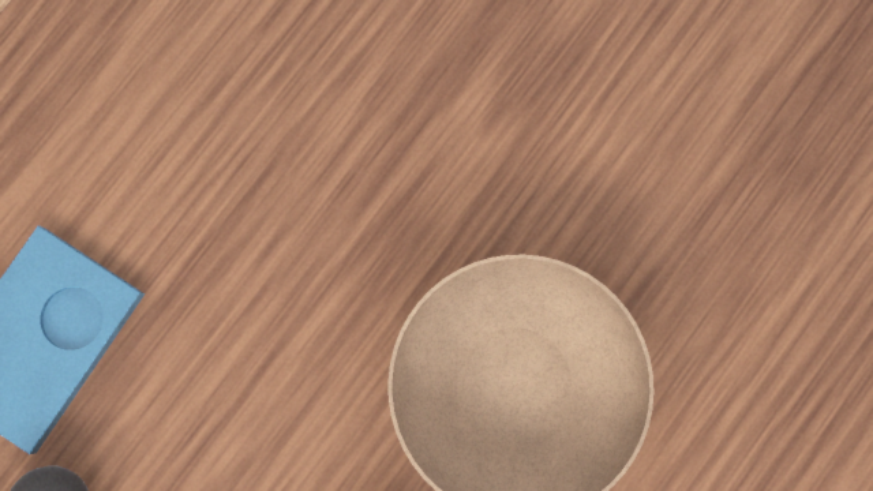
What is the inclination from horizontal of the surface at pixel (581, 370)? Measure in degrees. 30 deg
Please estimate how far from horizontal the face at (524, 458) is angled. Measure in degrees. 30 deg
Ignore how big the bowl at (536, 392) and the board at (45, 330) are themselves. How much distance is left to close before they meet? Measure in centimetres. 14.0 cm
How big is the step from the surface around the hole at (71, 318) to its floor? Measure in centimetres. 0.4 cm
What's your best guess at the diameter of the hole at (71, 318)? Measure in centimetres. 3.3 cm
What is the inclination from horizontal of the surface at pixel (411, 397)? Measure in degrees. 52 deg
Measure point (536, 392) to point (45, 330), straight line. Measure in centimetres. 25.8 cm
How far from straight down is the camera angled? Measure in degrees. 8 deg
